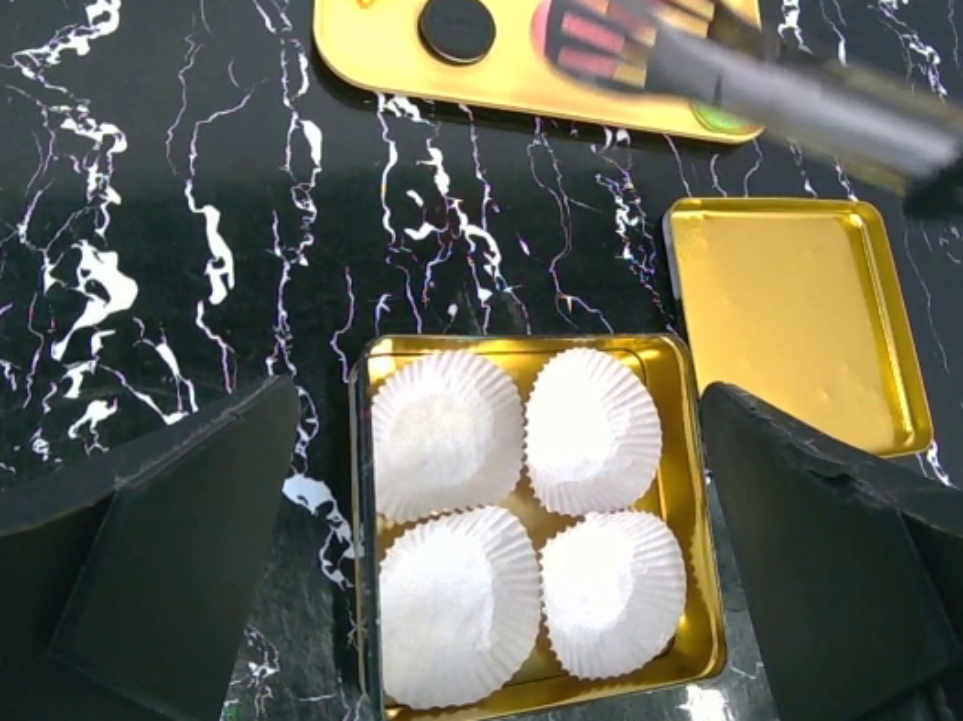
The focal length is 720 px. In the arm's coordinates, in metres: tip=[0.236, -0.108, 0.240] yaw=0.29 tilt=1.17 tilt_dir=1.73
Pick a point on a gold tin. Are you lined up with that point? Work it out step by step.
Gold tin: pixel (658, 357)
Where the gripper would land if lowered vertically: (373, 462)
Error right in the picture: about 0.151 m
Error up in the picture: about 0.062 m
Picture right, in the arm's axes = (cos(yaw), sin(yaw)) = (cos(0.29), sin(0.29)) = (0.958, 0.286)
Picture up, in the arm's axes = (-sin(yaw), cos(yaw)) = (-0.286, 0.958)
Move = error right * picture right + error up * picture up = 0.151 * (0.958, 0.286) + 0.062 * (-0.286, 0.958) = (0.127, 0.103) m
Target = tip + move = (0.236, -0.108) + (0.127, 0.103) = (0.363, -0.005) m
Length of the move = sqrt(0.127^2 + 0.103^2) = 0.164 m
Lined up (within 0.02 m)? 0.164 >= 0.02, so no
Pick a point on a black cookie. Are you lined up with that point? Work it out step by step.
Black cookie: pixel (458, 32)
Where the gripper would land if lowered vertically: (373, 462)
Error right in the picture: about 0.038 m
Error up in the picture: about 0.257 m
Picture right, in the arm's axes = (cos(yaw), sin(yaw)) = (cos(0.29), sin(0.29)) = (0.958, 0.286)
Picture up, in the arm's axes = (-sin(yaw), cos(yaw)) = (-0.286, 0.958)
Move = error right * picture right + error up * picture up = 0.038 * (0.958, 0.286) + 0.257 * (-0.286, 0.958) = (-0.037, 0.257) m
Target = tip + move = (0.236, -0.108) + (-0.037, 0.257) = (0.199, 0.149) m
Length of the move = sqrt((-0.037)^2 + 0.257^2) = 0.260 m
Lined up (within 0.02 m)? 0.260 >= 0.02, so no
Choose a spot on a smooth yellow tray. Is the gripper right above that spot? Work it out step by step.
Smooth yellow tray: pixel (368, 46)
Where the gripper would land if lowered vertically: (373, 462)
Error right in the picture: about -0.014 m
Error up in the picture: about 0.240 m
Picture right, in the arm's axes = (cos(yaw), sin(yaw)) = (cos(0.29), sin(0.29)) = (0.958, 0.286)
Picture up, in the arm's axes = (-sin(yaw), cos(yaw)) = (-0.286, 0.958)
Move = error right * picture right + error up * picture up = -0.014 * (0.958, 0.286) + 0.240 * (-0.286, 0.958) = (-0.082, 0.226) m
Target = tip + move = (0.236, -0.108) + (-0.082, 0.226) = (0.154, 0.118) m
Length of the move = sqrt((-0.082)^2 + 0.226^2) = 0.240 m
Lined up (within 0.02 m)? 0.240 >= 0.02, so no
